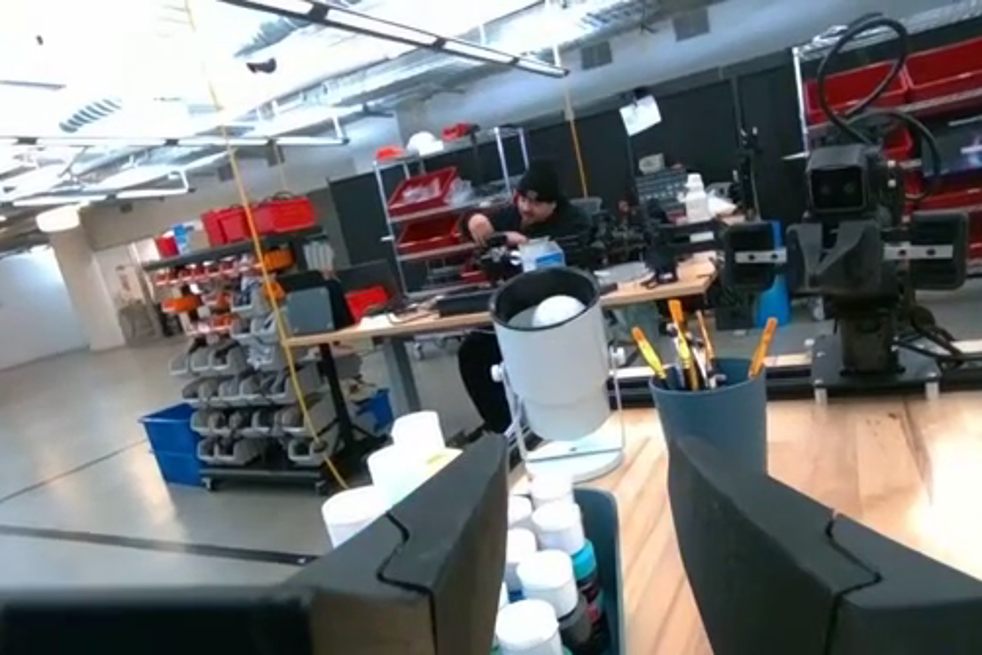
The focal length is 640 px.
<question>Where's the dark blue plastic cup relative to the claw, left or right?</question>
<answer>Right.</answer>
<question>How far ahead of the fingertips is the dark blue plastic cup, measured along the gripper's pointing direction? Roughly is fine.</question>
<answer>31 cm.</answer>
